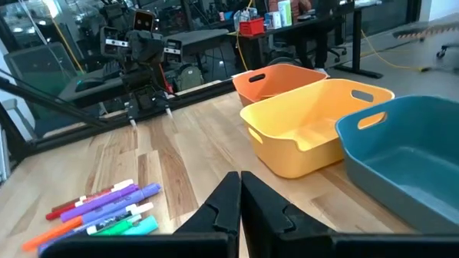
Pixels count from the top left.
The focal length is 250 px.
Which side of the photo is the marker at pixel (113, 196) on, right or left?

left

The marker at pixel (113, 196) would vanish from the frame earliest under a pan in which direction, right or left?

right

